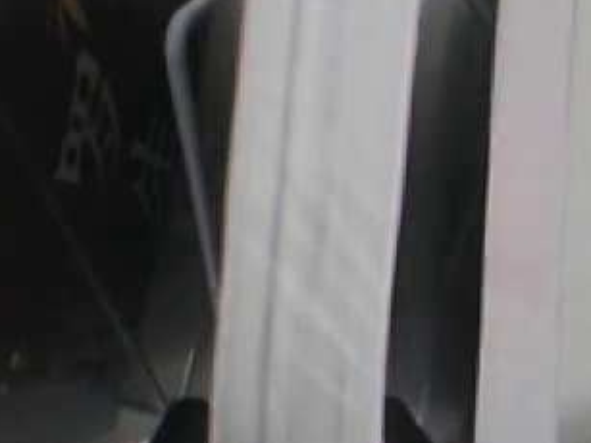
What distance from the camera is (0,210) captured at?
15.3cm

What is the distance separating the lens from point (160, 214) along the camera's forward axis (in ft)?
0.784

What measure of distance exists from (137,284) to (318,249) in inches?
5.81

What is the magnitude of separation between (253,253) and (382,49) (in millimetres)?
23

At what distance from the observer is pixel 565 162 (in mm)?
123

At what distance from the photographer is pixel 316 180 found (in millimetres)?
88

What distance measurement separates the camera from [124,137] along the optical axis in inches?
8.05

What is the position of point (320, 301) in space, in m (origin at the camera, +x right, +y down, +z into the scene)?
(0.002, 0.007, 0.088)

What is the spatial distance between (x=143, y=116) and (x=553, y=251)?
0.118m

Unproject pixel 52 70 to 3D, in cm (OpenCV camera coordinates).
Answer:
(-4.2, -2.6, 16.4)

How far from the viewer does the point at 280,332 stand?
8.8 cm

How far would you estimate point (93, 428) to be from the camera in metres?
0.214

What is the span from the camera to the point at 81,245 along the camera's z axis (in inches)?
7.43

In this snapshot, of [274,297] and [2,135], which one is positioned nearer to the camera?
[274,297]

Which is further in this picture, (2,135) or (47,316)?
(47,316)

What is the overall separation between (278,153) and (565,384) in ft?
0.880

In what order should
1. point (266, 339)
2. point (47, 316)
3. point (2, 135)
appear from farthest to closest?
point (47, 316)
point (2, 135)
point (266, 339)

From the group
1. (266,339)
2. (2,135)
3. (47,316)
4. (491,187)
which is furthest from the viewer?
(47,316)

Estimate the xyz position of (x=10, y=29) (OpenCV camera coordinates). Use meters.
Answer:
(-0.044, -0.030, 0.147)

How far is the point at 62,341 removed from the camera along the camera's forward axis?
18.7 centimetres

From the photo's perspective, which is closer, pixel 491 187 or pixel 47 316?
pixel 491 187
